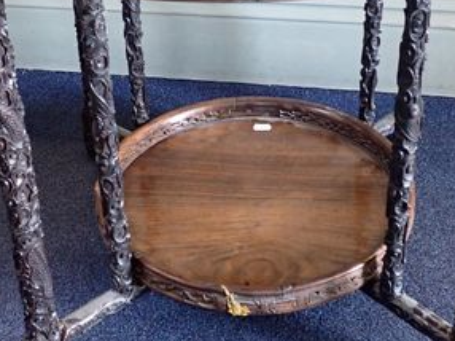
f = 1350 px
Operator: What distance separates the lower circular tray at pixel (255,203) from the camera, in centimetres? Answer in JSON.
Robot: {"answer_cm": 187}
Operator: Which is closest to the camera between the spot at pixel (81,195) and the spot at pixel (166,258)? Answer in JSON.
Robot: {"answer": "spot at pixel (166,258)"}
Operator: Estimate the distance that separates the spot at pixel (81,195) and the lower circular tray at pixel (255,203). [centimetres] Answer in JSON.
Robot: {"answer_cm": 35}
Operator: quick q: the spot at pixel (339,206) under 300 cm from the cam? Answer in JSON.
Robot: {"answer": true}
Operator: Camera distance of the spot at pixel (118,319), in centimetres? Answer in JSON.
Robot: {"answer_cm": 184}
